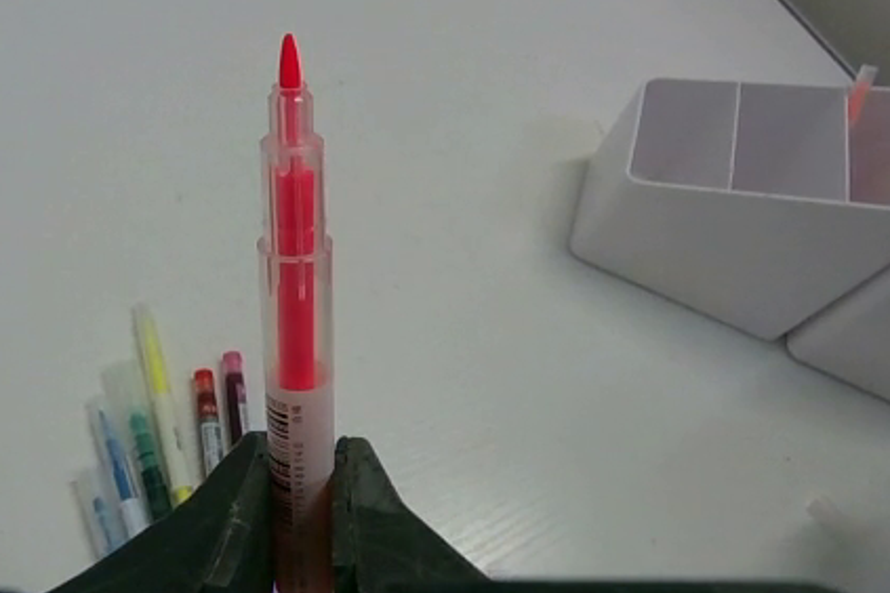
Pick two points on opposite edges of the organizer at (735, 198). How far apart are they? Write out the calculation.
Real span ≈ 14.4 cm
Opposite edges: (766, 337), (777, 85)
Span in the image = √((777 − 766)² + (337 − 85)²) = 252 px
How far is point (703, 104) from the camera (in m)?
0.473
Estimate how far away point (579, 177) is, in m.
0.527
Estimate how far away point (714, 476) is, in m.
0.440
